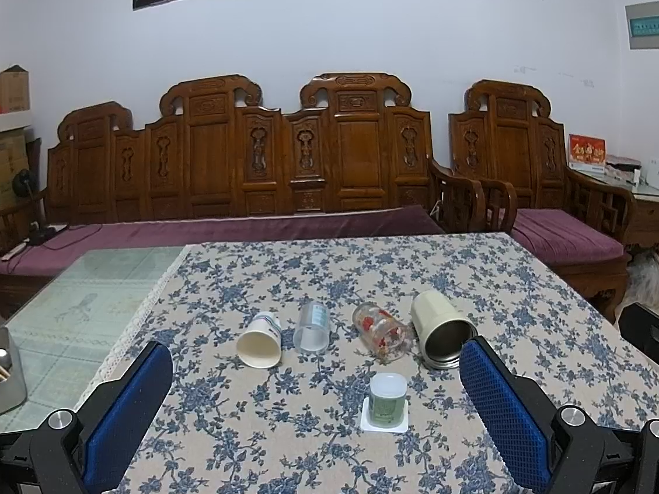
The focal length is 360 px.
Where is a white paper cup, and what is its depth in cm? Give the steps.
Location: (260, 348)
Opposite edges: (237, 340), (281, 340)
Size in pixels = 281 − 237 = 44 px
Actual size ≈ 6.9 cm
Depth = focal length × actual size / size in pixels = 360 × 6.9 / 44 = 56.5 cm
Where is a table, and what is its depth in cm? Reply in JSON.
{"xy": [318, 475], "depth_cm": 35.5}
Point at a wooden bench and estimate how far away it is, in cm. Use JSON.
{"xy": [260, 172], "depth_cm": 165.9}
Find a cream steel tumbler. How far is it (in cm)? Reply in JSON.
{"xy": [440, 329], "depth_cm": 52.9}
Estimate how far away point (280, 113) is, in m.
1.616
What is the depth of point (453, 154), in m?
1.640
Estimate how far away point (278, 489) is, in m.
0.336
